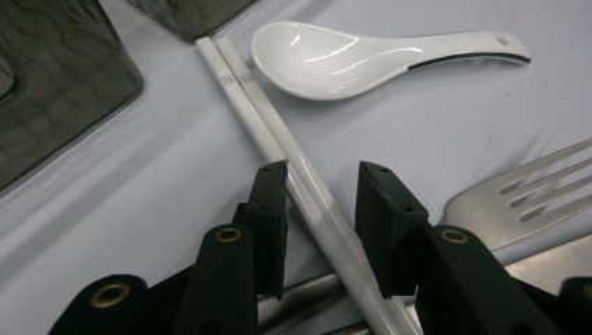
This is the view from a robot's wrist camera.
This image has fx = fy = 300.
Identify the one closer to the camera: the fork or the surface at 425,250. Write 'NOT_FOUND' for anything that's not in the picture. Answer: Should be the surface at 425,250.
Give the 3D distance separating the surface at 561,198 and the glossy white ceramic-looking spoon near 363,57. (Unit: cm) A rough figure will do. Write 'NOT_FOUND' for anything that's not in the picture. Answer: 10 centimetres or so.
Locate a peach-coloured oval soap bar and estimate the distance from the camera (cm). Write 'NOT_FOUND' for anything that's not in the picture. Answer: NOT_FOUND
